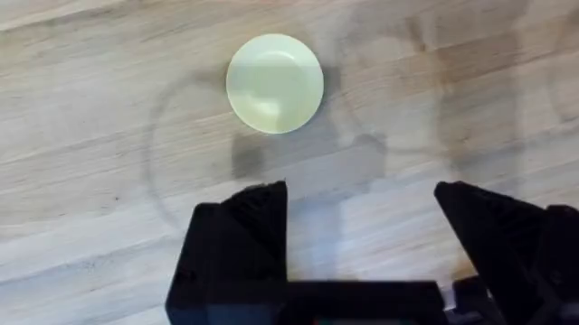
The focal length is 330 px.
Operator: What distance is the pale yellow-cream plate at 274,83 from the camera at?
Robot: 393 mm
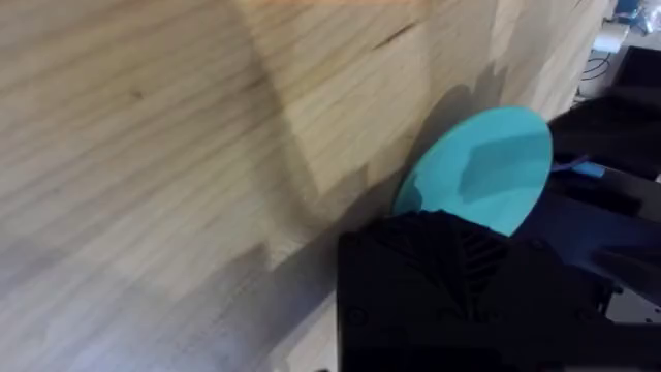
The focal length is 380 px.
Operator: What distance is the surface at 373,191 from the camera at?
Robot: 171 mm
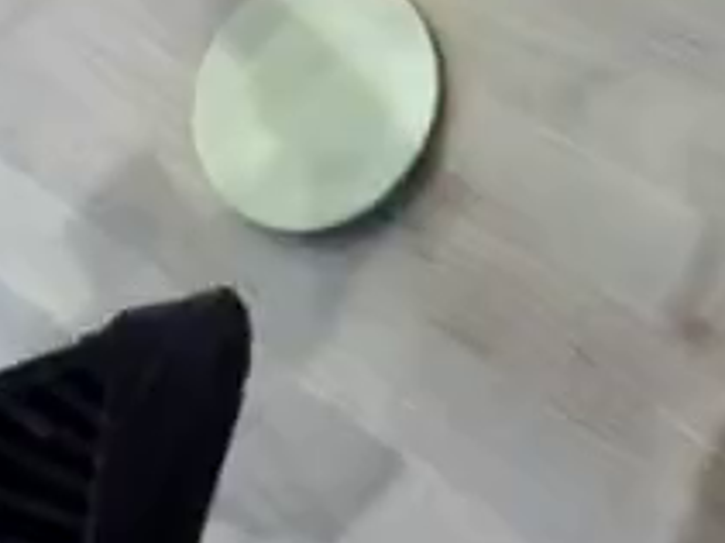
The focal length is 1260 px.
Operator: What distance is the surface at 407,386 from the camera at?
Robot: 502 mm
